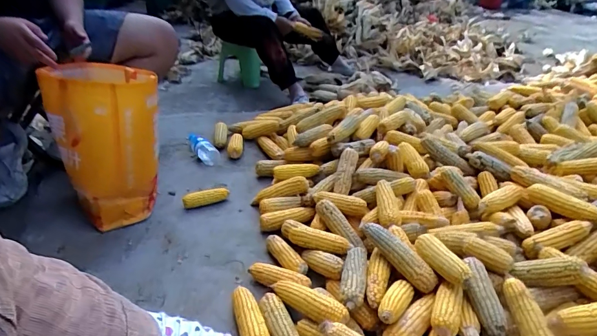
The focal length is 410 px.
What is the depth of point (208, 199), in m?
1.21
